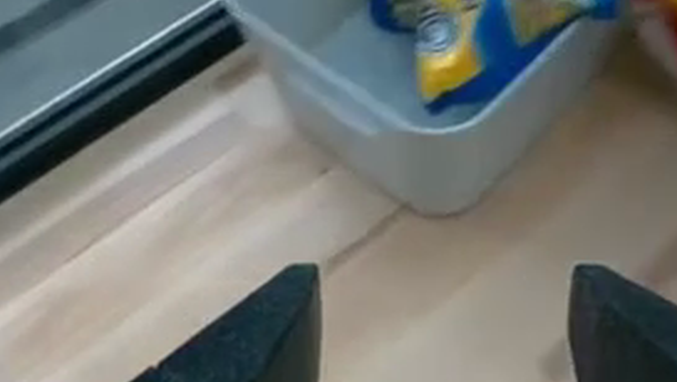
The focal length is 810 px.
**Question:** Which one is farther, camera-wise: the surface at (668, 375) or the surface at (246, 209)?
**Answer:** The surface at (246, 209)

**Question:** What's the distance between the surface at (35, 296) and the surface at (266, 328)?
**Answer:** 13.2 inches

**Question:** i need the depth for the surface at (266, 328)
**Answer:** 3.3 inches

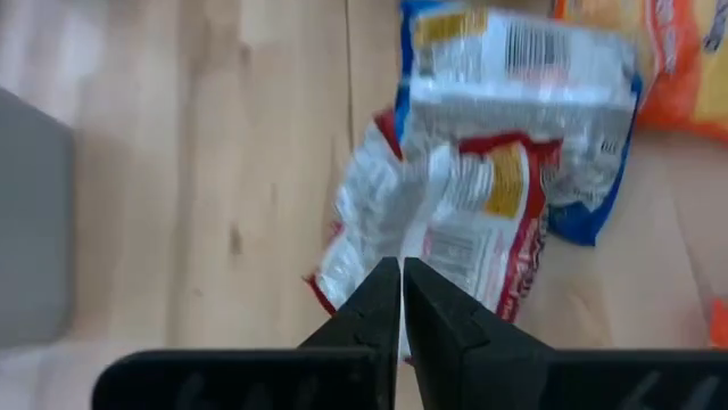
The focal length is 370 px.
**Question:** Which one is farther, camera-wise: the surface at (17, 157) or the surface at (473, 85)?
**Answer:** The surface at (17, 157)

**Question:** What's the distance between the surface at (595, 80) and the surface at (551, 125)?
**Answer:** 1.3 inches

**Question:** i need the depth for the surface at (602, 194)
**Answer:** 7.5 inches

